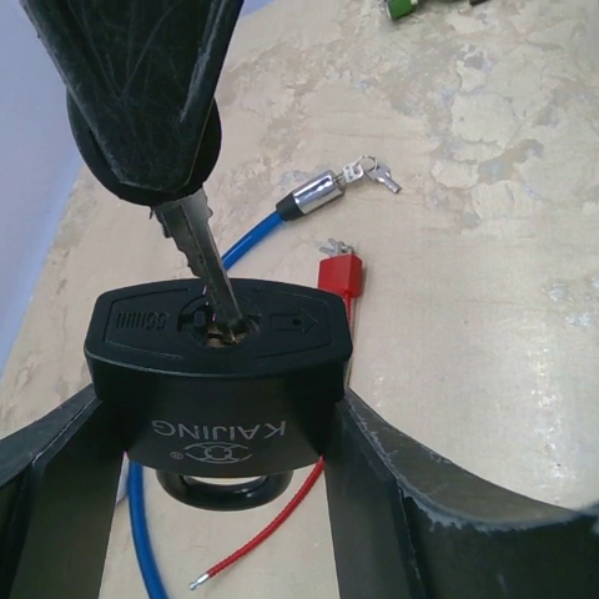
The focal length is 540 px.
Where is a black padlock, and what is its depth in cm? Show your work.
Pixel: (224, 406)
Edge pixels: (92, 378), (343, 378)
Size in pixels = 343 − 92 = 251 px
Physical size ≈ 5.3 cm
Distance from the camera = focal length × physical size ÷ size in pixels = 540 × 5.3 ÷ 251 = 11.4 cm
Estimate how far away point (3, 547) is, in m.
0.071
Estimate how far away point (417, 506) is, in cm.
6.8
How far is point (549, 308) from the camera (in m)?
0.337
